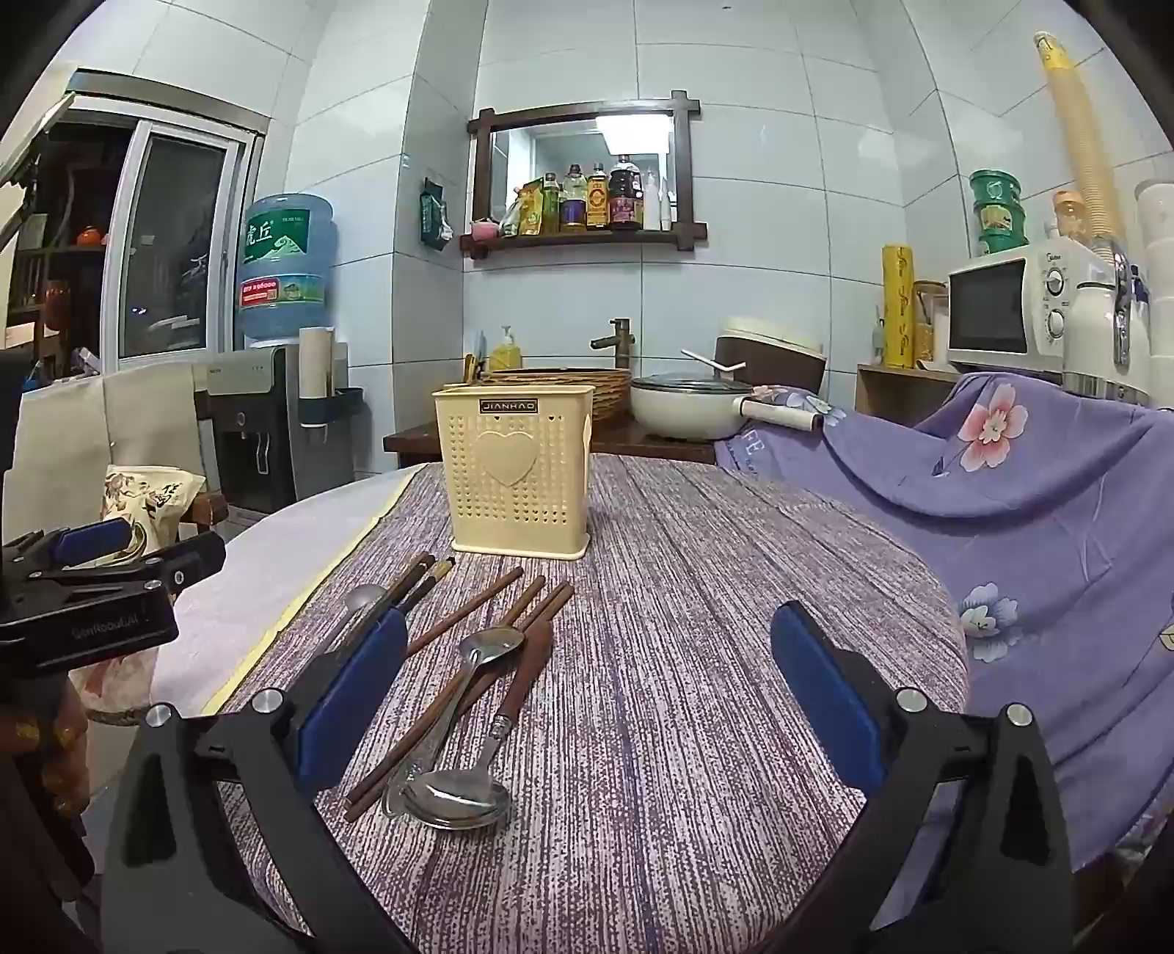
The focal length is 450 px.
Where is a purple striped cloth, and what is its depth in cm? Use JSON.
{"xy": [682, 806], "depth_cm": 15.8}
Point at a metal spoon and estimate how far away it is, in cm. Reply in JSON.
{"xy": [454, 800], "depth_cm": 14.1}
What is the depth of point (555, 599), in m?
0.335
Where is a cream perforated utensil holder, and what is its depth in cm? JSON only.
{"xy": [511, 445], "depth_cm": 39.4}
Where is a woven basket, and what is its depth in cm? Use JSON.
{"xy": [609, 385], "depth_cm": 103.3}
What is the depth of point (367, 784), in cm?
15.9
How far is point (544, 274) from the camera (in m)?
1.336
